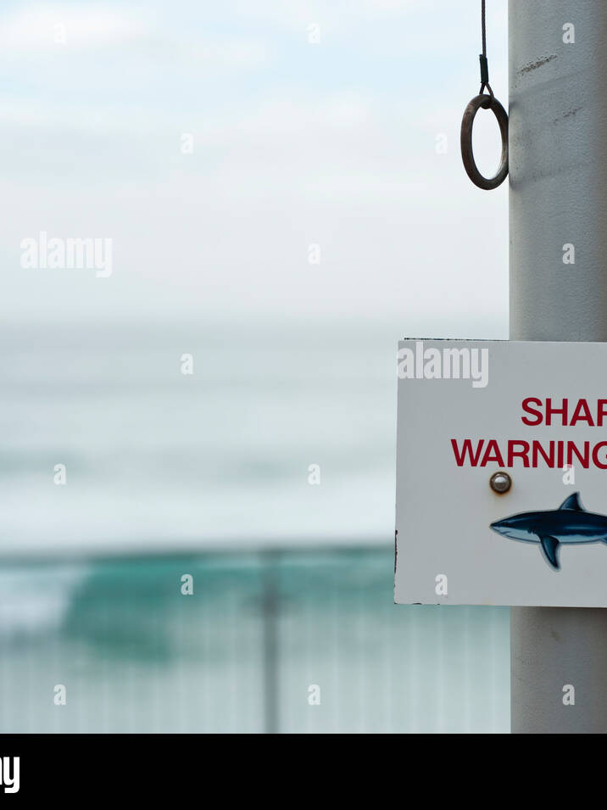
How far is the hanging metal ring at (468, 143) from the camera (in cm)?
181.7
